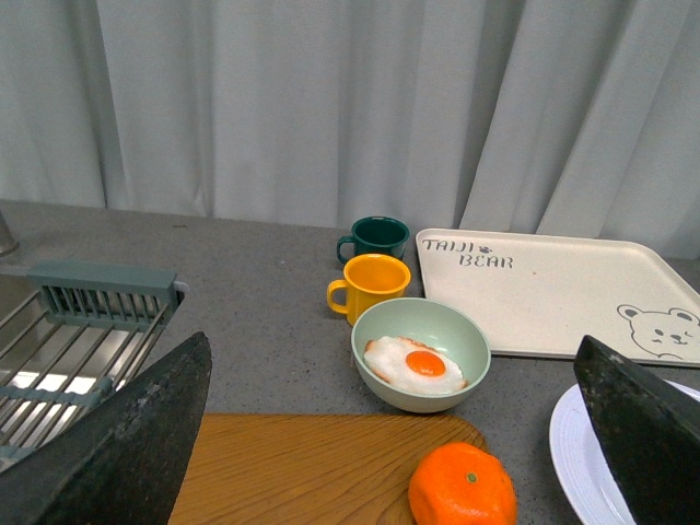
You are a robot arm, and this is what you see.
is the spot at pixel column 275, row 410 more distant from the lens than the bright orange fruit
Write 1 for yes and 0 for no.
1
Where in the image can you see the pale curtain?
column 329, row 98
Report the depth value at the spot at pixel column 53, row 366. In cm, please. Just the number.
52.9
